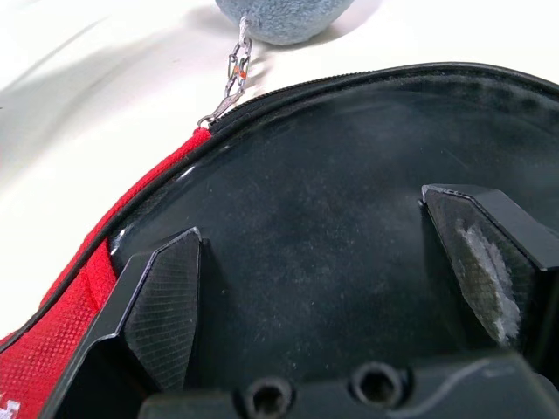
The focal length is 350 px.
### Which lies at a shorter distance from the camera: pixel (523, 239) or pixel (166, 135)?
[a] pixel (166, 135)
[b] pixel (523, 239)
b

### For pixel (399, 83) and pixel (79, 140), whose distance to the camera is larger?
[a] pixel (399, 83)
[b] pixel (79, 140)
b

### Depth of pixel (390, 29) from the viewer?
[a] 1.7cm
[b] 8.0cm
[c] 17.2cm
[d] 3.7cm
c

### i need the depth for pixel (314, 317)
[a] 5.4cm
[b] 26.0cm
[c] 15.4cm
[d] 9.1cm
d

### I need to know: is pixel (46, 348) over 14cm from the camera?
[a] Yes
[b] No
b

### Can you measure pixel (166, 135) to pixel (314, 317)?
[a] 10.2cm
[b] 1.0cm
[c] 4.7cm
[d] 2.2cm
a

